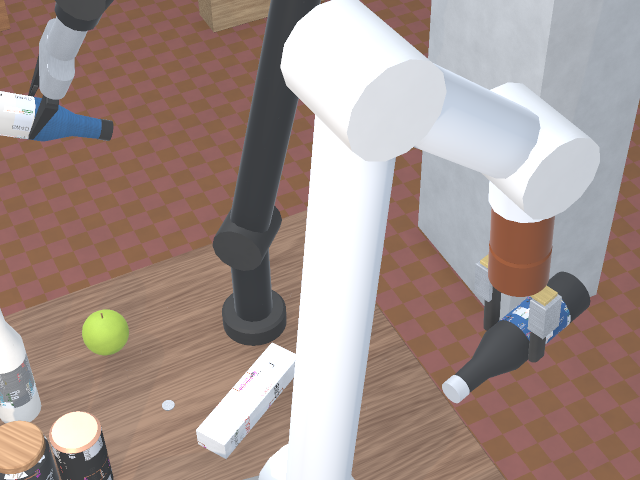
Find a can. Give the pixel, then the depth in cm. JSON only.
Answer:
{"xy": [80, 447], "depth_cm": 145.0}

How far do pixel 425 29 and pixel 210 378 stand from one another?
224.5cm

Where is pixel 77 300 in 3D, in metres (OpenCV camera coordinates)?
(-0.378, 0.094, 1.798)

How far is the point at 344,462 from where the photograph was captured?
1336 mm

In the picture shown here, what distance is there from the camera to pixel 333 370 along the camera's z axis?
3.997ft

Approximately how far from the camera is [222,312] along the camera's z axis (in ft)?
5.683

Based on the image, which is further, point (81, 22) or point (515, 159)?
point (81, 22)

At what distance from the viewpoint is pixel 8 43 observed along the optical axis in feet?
12.038

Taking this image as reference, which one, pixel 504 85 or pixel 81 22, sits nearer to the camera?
pixel 504 85

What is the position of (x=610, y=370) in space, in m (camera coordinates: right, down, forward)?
(0.674, 0.303, 2.679)

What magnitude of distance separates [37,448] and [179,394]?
251 mm

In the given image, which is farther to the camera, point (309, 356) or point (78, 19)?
point (78, 19)

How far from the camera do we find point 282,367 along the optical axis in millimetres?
1652

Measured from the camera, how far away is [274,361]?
1.660m

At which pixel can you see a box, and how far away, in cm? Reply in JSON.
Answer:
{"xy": [247, 401], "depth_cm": 160.9}

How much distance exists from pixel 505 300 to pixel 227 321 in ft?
3.758

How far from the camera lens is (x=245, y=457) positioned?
158.2 cm

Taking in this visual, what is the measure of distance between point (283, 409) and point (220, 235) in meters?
0.267

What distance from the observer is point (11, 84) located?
3.512 metres
